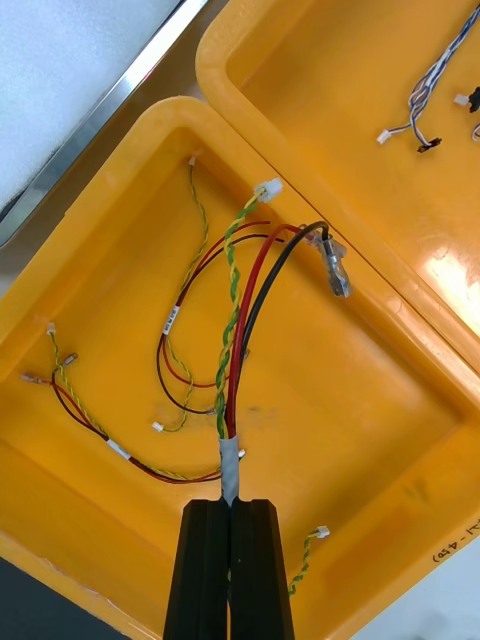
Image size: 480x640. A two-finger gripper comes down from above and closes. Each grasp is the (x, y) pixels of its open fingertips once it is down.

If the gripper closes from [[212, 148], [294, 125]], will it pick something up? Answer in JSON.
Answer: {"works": false, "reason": "misses"}

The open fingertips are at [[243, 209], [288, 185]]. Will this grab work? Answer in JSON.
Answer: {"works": true}

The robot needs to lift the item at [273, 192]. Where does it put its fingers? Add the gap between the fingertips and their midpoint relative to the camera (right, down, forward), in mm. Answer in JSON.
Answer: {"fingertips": [[250, 166], [275, 219]], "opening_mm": 30, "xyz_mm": [17, -66, 205]}

